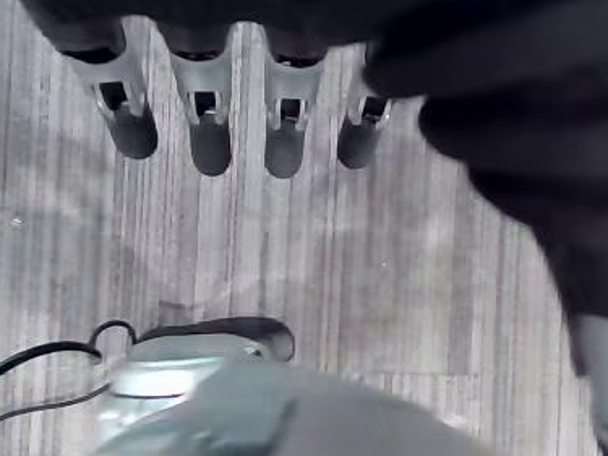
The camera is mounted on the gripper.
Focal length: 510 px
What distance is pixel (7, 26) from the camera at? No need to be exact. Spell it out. fifty-two centimetres
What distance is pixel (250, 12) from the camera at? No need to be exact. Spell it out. eight centimetres
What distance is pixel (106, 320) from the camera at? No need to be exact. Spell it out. fifty-two centimetres
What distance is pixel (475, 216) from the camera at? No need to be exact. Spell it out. sixty centimetres
